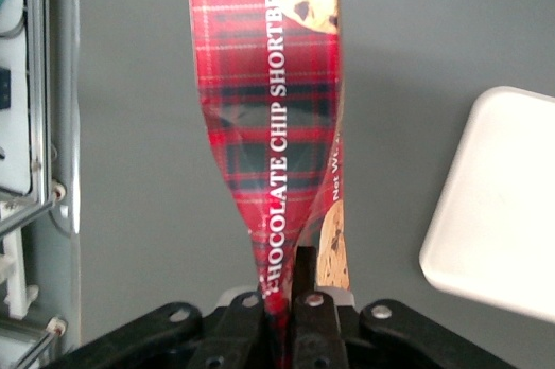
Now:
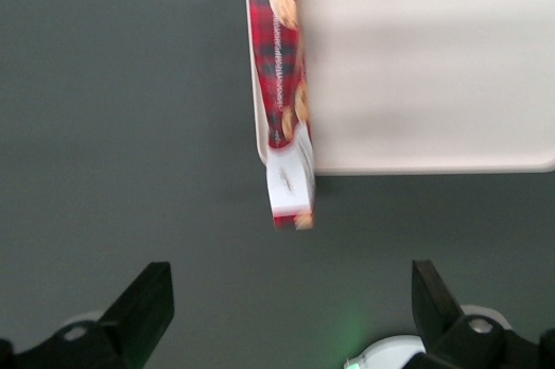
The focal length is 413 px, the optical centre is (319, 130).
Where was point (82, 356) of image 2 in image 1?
on the gripper
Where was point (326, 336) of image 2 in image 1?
out of view
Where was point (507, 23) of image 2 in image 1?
out of view
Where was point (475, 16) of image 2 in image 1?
out of view
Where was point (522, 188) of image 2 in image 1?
out of view
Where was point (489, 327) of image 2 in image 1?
on the gripper
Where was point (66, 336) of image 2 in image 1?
on the gripper
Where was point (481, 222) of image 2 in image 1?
out of view
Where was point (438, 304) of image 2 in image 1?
on the gripper
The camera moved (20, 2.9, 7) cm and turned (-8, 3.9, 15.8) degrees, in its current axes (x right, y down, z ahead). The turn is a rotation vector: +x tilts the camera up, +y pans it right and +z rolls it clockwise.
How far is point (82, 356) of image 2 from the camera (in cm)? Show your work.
Match in image 1: it moves with the camera, so can't triangulate
Depth: about 9.2 cm
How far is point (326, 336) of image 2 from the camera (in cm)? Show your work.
Match in image 1: out of view, so can't triangulate
Depth: about 56.1 cm
